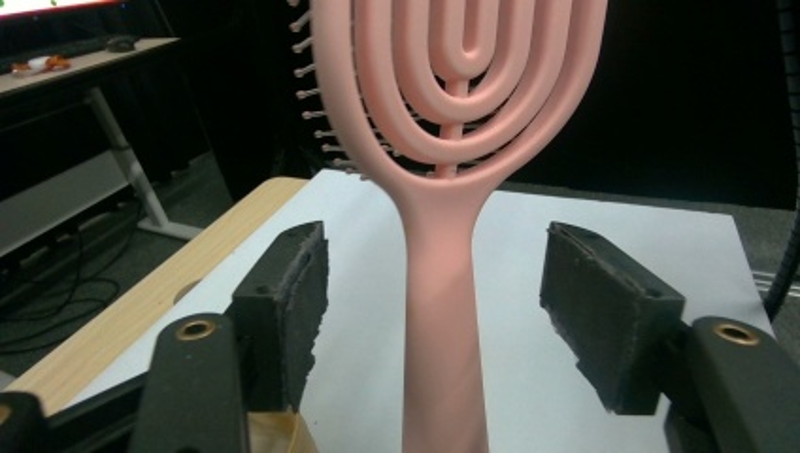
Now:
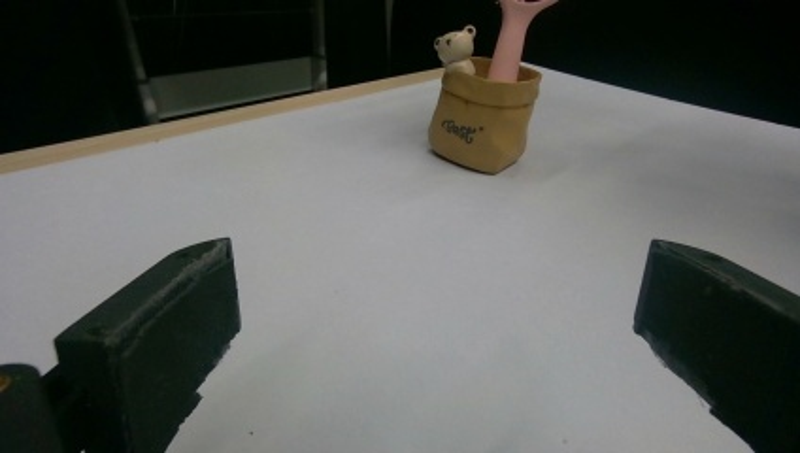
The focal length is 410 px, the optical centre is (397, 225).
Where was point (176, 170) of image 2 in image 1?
out of view
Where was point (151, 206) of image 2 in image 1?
out of view
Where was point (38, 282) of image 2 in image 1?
out of view
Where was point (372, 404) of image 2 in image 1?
out of view
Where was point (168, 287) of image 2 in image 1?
on the gripper
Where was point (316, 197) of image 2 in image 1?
out of view
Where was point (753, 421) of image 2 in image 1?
on the gripper
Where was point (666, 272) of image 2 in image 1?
on the gripper
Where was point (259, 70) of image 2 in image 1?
[47, 190]
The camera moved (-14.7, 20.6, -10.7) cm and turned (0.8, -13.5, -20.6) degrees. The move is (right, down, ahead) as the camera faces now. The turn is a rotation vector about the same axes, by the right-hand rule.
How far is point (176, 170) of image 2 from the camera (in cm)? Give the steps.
In image 1: out of view, so can't triangulate
Estimated depth ~ 31.4 cm
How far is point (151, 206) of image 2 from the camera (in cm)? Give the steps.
In image 1: out of view, so can't triangulate
Estimated depth ~ 27.0 cm
